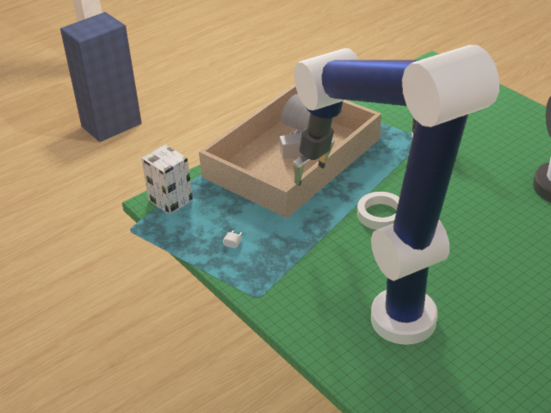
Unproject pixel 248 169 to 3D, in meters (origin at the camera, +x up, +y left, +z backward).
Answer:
(0.090, 0.065, -2.067)

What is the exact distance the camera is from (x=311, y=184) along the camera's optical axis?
1.954m

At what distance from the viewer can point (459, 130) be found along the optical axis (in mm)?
1296

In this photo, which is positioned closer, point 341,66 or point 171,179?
point 341,66

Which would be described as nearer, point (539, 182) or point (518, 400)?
point (518, 400)

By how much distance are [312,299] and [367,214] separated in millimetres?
267

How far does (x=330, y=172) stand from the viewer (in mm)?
2005

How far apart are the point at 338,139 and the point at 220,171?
0.336 meters

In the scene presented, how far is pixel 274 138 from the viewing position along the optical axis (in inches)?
85.15

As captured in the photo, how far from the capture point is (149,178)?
1.934 metres

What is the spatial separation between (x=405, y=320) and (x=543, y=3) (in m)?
2.801

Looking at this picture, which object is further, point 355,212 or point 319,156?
point 355,212

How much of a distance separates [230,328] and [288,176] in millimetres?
641

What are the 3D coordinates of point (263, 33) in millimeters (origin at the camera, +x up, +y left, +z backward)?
(774, 56, -3847)

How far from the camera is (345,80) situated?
1519 millimetres

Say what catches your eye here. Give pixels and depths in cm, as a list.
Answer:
- block [290, 145]: 207.3 cm

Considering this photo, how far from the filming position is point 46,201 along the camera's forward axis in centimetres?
297.5

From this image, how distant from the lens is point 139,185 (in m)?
3.027
